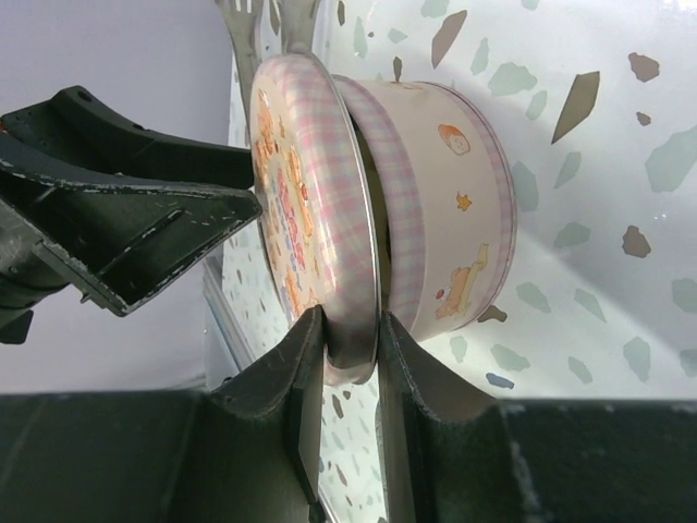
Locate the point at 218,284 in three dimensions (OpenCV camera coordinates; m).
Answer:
(-0.202, 0.024, 0.624)

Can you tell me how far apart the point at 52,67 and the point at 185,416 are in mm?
485

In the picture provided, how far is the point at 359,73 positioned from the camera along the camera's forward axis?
251 millimetres

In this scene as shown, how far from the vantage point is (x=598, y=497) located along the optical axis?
0.03 m

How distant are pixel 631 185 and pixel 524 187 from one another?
0.135 feet

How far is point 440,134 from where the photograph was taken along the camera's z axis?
161 millimetres

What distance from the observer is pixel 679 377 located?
14.1 cm

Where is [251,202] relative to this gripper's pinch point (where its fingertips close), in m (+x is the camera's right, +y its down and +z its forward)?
(-0.048, -0.049, 0.050)

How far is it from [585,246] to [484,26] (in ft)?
0.33

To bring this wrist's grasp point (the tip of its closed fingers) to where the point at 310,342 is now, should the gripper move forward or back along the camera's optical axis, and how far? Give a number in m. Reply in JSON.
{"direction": "back", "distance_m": 0.038}

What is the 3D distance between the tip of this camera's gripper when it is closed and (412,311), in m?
0.02

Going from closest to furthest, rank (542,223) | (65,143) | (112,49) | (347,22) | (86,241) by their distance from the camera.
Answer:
(542,223) → (86,241) → (65,143) → (347,22) → (112,49)

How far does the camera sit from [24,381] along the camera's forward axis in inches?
23.89

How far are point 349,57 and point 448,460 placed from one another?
10.07 inches

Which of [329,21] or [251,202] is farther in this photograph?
[329,21]

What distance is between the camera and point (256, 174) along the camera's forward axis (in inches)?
8.22

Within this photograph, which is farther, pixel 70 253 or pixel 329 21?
pixel 329 21

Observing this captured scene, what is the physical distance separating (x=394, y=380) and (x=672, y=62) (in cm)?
12.6

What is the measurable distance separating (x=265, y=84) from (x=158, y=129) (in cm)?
38.7

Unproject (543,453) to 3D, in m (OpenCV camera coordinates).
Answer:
(0.014, 0.014, 0.031)

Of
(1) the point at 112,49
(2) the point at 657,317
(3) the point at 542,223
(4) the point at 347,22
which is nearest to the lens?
(2) the point at 657,317

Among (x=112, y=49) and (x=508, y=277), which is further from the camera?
(x=112, y=49)

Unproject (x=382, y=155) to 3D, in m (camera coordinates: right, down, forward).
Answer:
(0.008, -0.037, 0.140)

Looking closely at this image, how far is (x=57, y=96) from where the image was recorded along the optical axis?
22.6cm

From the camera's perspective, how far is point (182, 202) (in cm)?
19.4

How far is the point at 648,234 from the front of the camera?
14.0cm

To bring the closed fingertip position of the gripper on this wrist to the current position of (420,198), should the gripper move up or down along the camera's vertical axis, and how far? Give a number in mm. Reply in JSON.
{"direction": "up", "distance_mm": 42}
